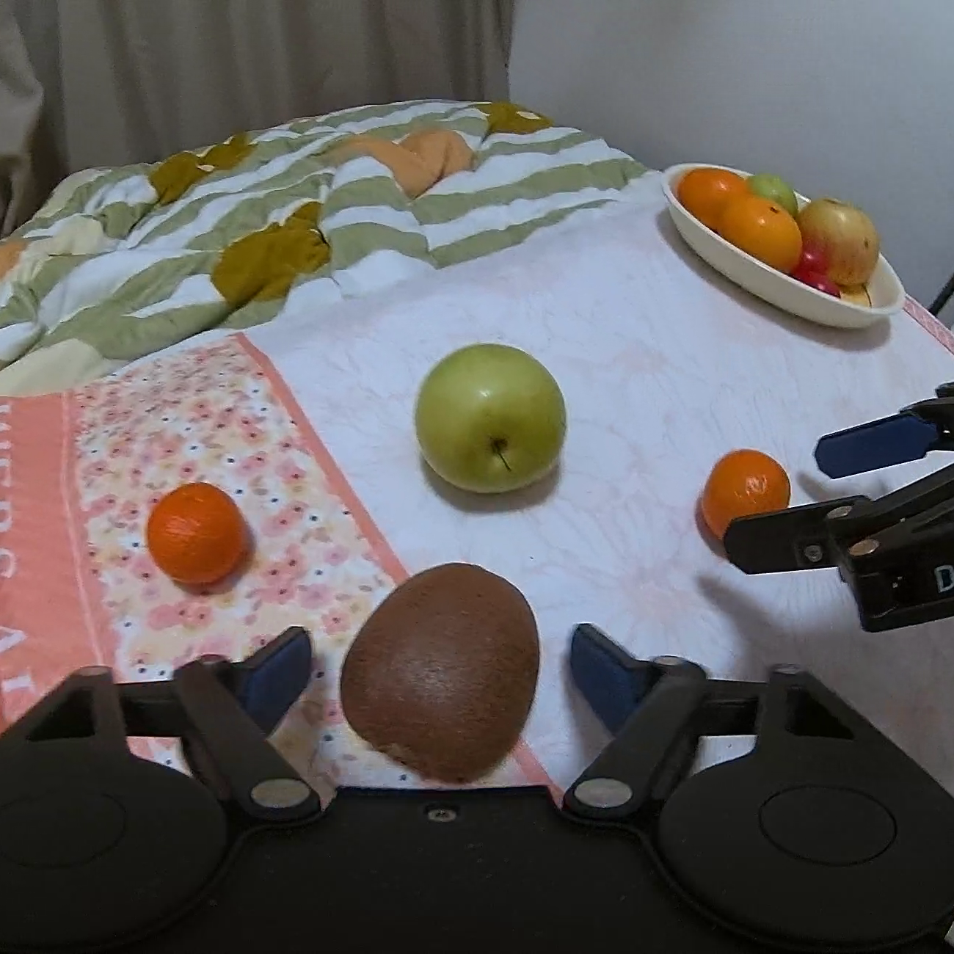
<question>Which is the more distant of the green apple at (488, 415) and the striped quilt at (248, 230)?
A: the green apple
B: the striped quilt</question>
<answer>B</answer>
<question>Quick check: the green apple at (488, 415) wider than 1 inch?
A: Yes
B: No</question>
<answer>A</answer>
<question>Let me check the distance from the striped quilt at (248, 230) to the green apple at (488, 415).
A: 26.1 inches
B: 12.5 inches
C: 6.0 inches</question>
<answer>A</answer>
